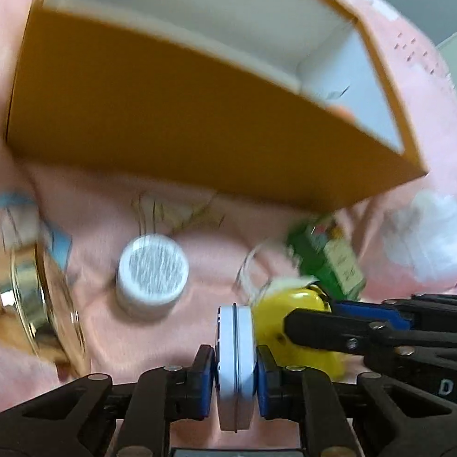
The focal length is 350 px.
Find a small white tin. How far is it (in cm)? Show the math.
Pixel: (235, 356)
Opposite edges: (216, 368), (254, 368)
Size in pixels = 254 - 216 = 38 px
Real size ≈ 1.4 cm
Distance from the camera = focal length · real size / size in pixels = 350 · 1.4 / 38 = 12.9 cm
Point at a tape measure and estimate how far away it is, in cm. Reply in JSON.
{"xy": [283, 319], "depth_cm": 17.5}
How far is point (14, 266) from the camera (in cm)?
12.3
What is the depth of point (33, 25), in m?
0.089
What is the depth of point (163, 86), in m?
0.141
